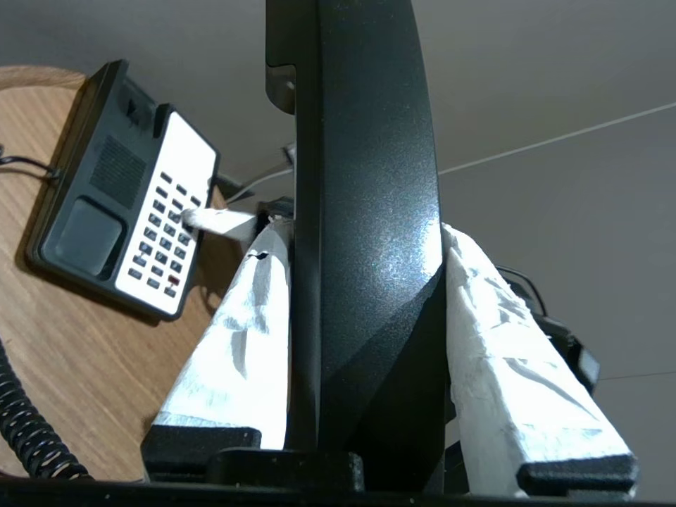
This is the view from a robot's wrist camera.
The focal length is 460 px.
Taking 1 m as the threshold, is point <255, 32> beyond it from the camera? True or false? False.
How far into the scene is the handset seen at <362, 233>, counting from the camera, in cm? I'd say 10.3 cm.
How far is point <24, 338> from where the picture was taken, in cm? 33.8 cm or so.
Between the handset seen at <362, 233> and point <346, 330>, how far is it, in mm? Around 22 mm, point to point.
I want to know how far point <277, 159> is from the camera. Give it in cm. It's 90.1 cm away.
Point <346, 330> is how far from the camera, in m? 0.096 m, roughly.
